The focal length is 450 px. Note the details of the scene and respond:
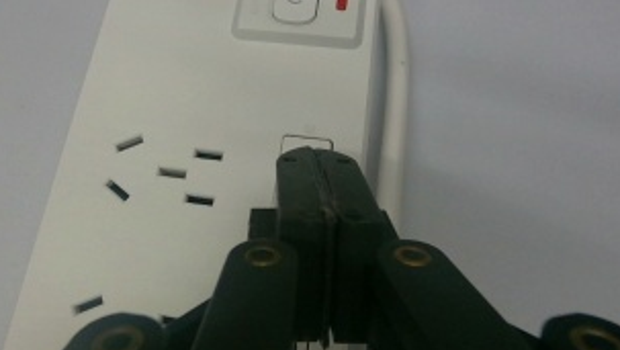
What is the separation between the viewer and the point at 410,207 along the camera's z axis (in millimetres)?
139

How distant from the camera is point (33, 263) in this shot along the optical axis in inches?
4.41

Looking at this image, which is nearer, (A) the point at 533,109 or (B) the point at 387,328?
(B) the point at 387,328

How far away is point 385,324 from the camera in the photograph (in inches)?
2.81

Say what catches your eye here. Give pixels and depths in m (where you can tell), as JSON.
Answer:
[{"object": "lit red indicator", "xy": [340, 1], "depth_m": 0.130}, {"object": "white cord", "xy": [391, 68]}]

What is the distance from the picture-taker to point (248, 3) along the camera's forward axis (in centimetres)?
13.1

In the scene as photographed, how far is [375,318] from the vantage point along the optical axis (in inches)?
2.99

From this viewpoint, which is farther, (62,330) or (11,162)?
(11,162)

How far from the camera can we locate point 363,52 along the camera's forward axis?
5.00 inches

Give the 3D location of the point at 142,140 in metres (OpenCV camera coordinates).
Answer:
(-0.047, -0.010, 0.121)

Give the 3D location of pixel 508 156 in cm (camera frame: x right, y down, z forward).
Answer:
(6.1, -0.6, 14.4)

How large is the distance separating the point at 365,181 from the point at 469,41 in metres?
0.092

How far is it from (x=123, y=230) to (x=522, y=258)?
4.45 inches

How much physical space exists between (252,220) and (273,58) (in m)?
0.059

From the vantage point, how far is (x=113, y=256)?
112 millimetres

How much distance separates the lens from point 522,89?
0.492 ft

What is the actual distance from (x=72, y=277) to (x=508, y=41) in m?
0.153
